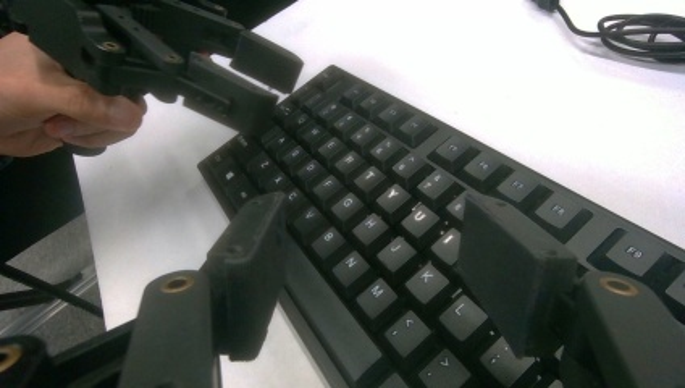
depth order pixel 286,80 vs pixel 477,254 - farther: pixel 286,80
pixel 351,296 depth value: 15.2 centimetres
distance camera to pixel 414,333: 13.1 centimetres
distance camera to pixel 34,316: 114.3 centimetres
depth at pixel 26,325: 112.9 centimetres
